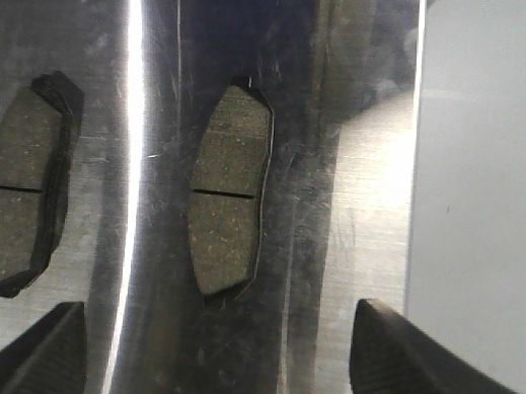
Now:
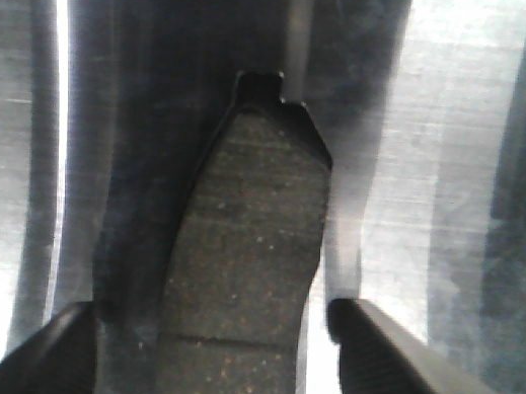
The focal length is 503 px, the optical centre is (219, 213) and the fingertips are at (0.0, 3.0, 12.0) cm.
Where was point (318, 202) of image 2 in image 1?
[263, 121]
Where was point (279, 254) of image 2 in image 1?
[247, 147]
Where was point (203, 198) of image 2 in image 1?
[213, 121]
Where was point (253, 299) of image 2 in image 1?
[235, 170]
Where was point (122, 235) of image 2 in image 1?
[176, 154]
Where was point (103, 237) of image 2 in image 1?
[167, 156]
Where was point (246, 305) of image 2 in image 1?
[232, 173]
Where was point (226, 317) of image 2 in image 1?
[222, 180]
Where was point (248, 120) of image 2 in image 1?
[233, 87]
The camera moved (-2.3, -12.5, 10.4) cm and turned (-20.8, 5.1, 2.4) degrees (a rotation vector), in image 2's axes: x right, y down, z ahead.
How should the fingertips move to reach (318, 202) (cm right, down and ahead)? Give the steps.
Match in image 1: (263, 121)
Lens distortion: small
Corrected for the turn = (263, 121) rotated by (20.8, -5.1, -2.4) degrees = (212, -92)
Disparity in y = -92 - 202 = -294 px
Pixels from centre = -92 - 213 = -305 px
Depth = (focal length × move down - pixels from centre × move ahead) / disparity = (503 × (-12.5) - (-305) × 10.4) / (-294) = (-6287.5 - (-3172)) / (-294) = -3115.5 / (-294) = 10.6 cm
Right of the camera = (x - centre x) × depth / focal length = (318 - 219) × 10.6 / 503 = 2.1 cm
Down from the camera = (y - centre y) × depth / focal length = (202 - 213) × 10.6 / 503 = -0.2 cm
Offset = (right, down, depth) - fingertips = (2.1, -0.2, 10.6) - (0.0, 3.0, 12.0) = (2.1, -3.2, -1.4) cm
Would closing now pinch that exact spot? no
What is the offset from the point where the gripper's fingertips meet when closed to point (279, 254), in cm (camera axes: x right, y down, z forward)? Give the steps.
Match in image 1: (247, 147)
Lens distortion: small
Corrected for the turn = (247, 147) rotated by (20.8, -5.1, -2.4) degrees = (195, -58)
Disparity in y = -58 - 254 = -312 px
Pixels from centre = -58 - 213 = -271 px
Depth = (focal length × move down - pixels from centre × move ahead) / disparity = (503 × (-12.5) - (-271) × 10.4) / (-312) = (-6287.5 - (-2818.4)) / (-312) = -3469.1 / (-312) = 11.1 cm
Right of the camera = (x - centre x) × depth / focal length = (279 - 219) × 11.1 / 503 = 1.3 cm
Down from the camera = (y - centre y) × depth / focal length = (254 - 213) × 11.1 / 503 = 0.9 cm
Offset = (right, down, depth) - fingertips = (1.3, 0.9, 11.1) - (0.0, 3.0, 12.0) = (1.3, -2.1, -0.9) cm
Would closing now pinch that exact spot? no
